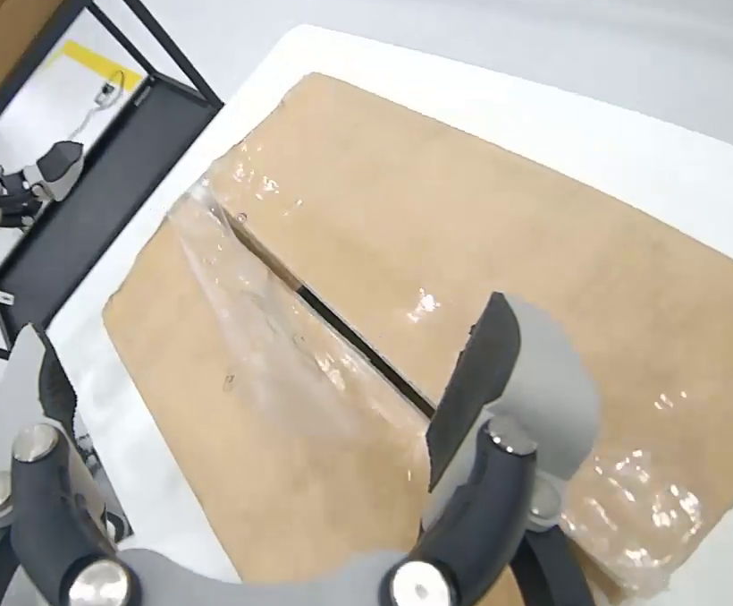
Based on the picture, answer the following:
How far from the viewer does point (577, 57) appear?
3.733 feet

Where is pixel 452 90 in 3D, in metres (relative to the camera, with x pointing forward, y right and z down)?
(0.465, 0.089, -0.217)

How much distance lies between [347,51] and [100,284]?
1.472 ft

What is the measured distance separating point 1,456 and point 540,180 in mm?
230

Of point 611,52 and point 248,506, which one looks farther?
point 611,52

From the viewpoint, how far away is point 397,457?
0.201 metres

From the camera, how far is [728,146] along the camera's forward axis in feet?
1.182

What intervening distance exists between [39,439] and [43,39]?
31.46 inches

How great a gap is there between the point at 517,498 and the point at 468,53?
1401mm

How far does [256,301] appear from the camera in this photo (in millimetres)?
252

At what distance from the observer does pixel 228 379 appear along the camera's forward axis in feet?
0.783

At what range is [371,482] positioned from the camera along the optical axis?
20.1 centimetres

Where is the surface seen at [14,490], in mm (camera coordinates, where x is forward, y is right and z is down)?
(61, -56, 31)

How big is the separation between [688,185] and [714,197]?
0.060 feet

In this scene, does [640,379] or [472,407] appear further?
[640,379]

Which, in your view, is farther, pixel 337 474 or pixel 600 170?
pixel 600 170

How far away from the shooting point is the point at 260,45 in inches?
59.22

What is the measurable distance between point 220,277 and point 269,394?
0.277 feet

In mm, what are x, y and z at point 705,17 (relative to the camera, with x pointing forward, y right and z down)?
(1066, 791, -658)

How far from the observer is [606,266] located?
0.203 m

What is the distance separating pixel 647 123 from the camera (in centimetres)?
38.7

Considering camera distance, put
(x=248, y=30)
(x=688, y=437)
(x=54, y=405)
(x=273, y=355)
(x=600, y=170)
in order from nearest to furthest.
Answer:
1. (x=54, y=405)
2. (x=688, y=437)
3. (x=273, y=355)
4. (x=600, y=170)
5. (x=248, y=30)

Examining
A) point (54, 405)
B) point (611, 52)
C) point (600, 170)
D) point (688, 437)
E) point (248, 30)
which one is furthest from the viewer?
point (248, 30)
